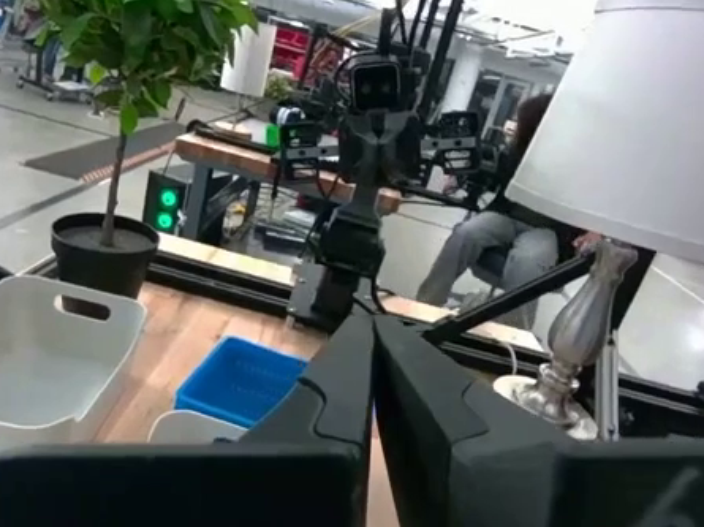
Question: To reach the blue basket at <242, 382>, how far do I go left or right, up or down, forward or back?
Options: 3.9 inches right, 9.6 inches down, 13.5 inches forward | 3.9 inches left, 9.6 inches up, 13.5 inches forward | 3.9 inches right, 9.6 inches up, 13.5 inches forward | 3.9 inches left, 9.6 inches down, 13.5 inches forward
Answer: 3.9 inches left, 9.6 inches down, 13.5 inches forward

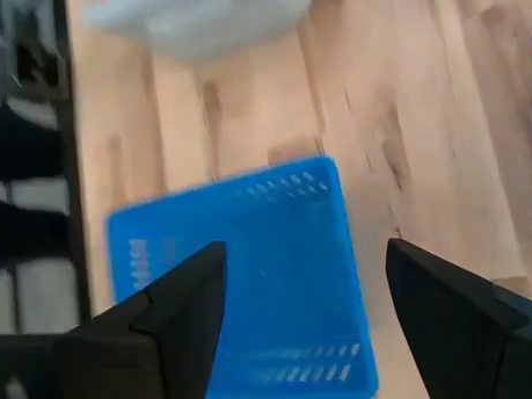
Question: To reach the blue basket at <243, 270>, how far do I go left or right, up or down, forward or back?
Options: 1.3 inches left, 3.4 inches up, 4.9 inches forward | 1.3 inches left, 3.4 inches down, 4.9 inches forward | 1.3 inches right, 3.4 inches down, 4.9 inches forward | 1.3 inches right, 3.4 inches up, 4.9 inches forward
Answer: 1.3 inches left, 3.4 inches down, 4.9 inches forward

